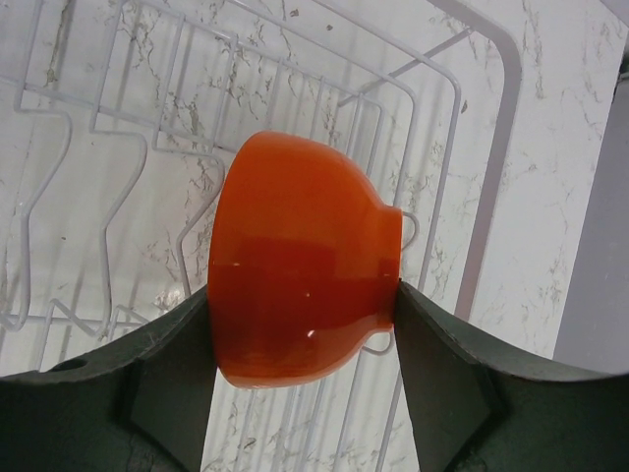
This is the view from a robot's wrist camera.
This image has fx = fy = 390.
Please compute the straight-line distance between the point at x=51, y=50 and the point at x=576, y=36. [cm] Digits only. 47.0
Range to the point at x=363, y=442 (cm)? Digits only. 32.3
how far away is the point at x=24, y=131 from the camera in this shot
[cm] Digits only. 19.7
